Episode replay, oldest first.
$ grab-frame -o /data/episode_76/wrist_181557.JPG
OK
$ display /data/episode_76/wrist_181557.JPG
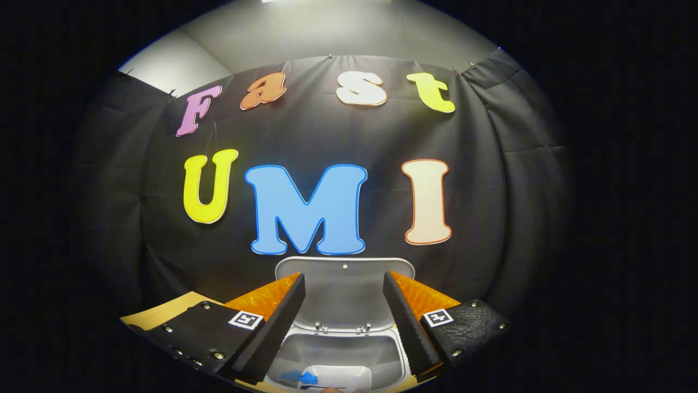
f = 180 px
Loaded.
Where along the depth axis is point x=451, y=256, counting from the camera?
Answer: Close to 18.9 inches.
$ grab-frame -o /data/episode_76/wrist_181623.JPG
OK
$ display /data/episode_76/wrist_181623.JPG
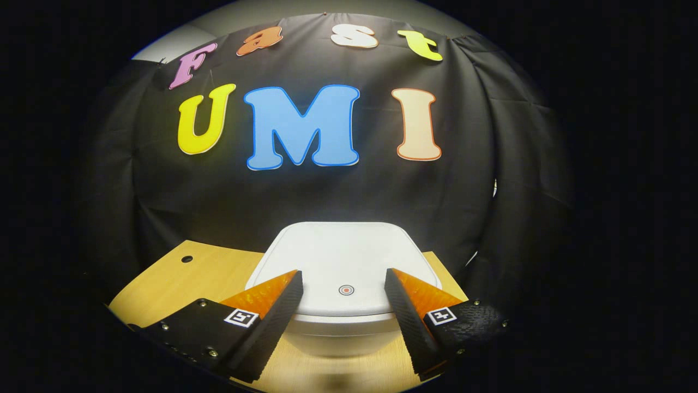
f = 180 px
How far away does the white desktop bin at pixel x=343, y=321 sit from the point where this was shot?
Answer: It's about 4.6 inches away.
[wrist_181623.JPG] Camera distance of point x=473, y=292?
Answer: Looks like 22.1 inches.
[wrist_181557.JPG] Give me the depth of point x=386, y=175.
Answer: 19.3 inches from the camera.
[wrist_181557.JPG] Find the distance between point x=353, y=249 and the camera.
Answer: About 18.9 inches from the camera.
